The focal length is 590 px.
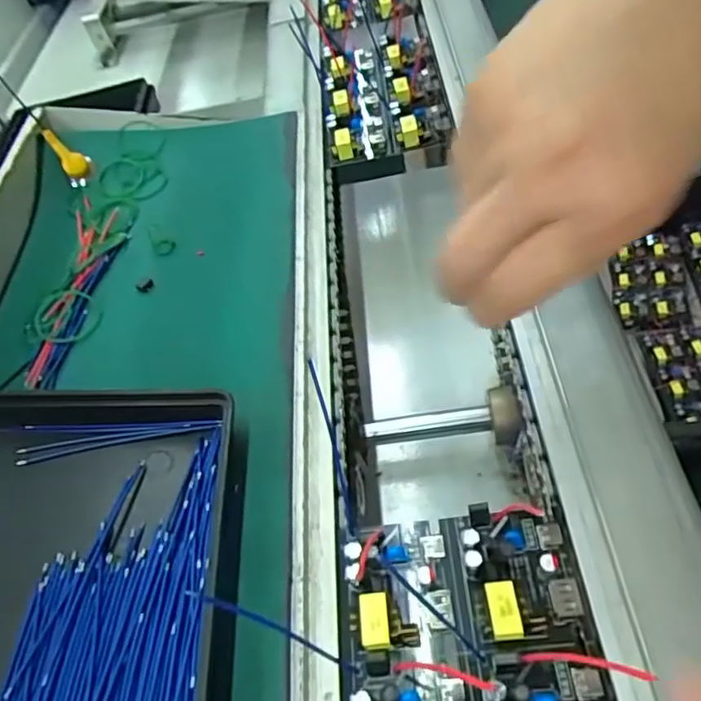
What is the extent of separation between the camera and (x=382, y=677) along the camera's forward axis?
21.8cm

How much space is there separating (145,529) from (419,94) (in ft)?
1.154

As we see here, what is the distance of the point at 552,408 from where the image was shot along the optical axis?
0.865 feet

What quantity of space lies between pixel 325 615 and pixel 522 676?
0.245 feet

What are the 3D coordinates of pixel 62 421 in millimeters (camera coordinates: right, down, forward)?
(-130, 32, 266)

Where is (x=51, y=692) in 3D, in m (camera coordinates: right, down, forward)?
(-0.103, 0.118, 0.203)

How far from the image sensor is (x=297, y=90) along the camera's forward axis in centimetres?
48.4

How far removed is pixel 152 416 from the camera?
270mm

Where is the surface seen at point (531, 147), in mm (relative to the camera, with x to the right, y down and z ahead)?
(49, -55, 159)

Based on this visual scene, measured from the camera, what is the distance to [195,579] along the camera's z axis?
22.8cm

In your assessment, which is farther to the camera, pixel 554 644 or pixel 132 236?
pixel 132 236

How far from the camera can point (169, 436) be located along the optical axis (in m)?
0.274

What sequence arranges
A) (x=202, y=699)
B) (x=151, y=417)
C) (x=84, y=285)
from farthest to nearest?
(x=84, y=285) > (x=151, y=417) > (x=202, y=699)

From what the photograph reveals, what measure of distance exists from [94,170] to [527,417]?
1.151ft

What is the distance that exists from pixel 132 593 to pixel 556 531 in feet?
0.548

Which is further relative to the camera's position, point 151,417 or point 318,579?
point 151,417

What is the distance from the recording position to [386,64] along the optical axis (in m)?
0.462

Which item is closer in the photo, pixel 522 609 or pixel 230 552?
pixel 522 609

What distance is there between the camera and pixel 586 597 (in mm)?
222

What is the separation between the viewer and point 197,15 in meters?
0.767

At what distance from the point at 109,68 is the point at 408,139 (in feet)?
1.983

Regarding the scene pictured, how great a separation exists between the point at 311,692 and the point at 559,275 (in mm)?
170

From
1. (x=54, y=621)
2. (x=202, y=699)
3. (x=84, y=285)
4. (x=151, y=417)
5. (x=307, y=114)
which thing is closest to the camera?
(x=202, y=699)
